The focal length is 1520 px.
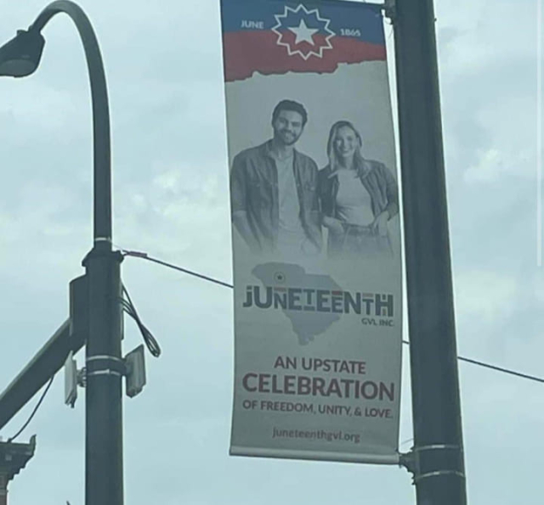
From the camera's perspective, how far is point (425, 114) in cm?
909

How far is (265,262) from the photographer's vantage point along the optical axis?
342 inches

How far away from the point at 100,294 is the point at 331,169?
106 inches

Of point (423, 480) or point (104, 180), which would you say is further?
point (104, 180)

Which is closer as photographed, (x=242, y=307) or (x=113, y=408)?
(x=242, y=307)

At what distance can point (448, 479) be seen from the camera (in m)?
8.45

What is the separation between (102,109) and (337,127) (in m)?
2.93

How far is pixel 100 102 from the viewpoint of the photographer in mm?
11516

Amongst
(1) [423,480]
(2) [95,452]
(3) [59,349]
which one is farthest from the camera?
(3) [59,349]

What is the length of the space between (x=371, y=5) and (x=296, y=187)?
4.42ft

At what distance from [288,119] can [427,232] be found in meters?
1.07

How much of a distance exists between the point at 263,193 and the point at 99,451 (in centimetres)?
266

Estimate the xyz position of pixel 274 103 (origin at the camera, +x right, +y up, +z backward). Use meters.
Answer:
(0.02, 0.88, -9.03)

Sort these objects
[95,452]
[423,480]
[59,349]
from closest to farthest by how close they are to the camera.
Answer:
[423,480], [95,452], [59,349]

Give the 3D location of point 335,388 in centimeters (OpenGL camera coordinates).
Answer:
(36, -78, -870)

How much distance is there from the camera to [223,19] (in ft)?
30.0

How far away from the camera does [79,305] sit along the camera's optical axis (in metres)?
11.3

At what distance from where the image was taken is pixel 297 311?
8.71m

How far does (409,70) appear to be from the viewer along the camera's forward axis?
9219 mm

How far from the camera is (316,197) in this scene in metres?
8.94

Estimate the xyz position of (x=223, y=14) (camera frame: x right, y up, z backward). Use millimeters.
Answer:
(-295, 1436, -9164)

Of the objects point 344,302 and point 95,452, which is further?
point 95,452

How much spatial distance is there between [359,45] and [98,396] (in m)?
3.27
